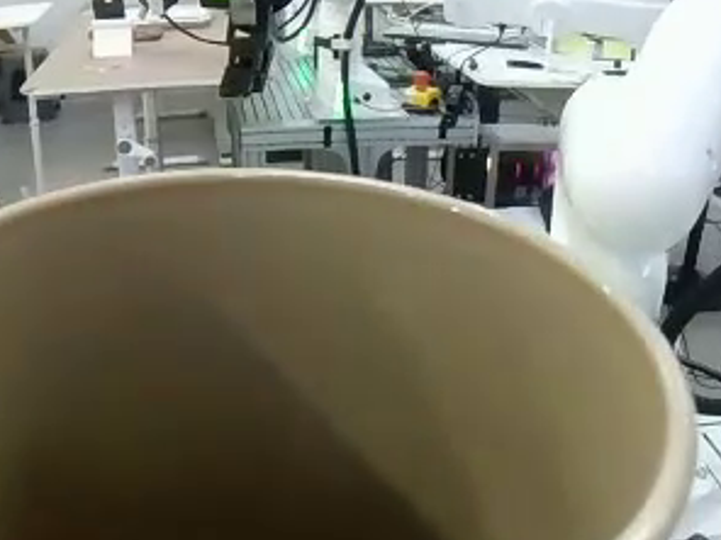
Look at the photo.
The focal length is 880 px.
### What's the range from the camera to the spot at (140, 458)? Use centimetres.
11.4 cm

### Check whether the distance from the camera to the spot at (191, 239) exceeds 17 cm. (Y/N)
N

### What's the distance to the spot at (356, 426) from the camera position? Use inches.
4.5 in

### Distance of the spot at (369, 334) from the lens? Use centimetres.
11.0 cm

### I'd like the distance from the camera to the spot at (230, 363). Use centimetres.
11.2 cm

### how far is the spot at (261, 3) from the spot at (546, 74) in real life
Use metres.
1.659 m

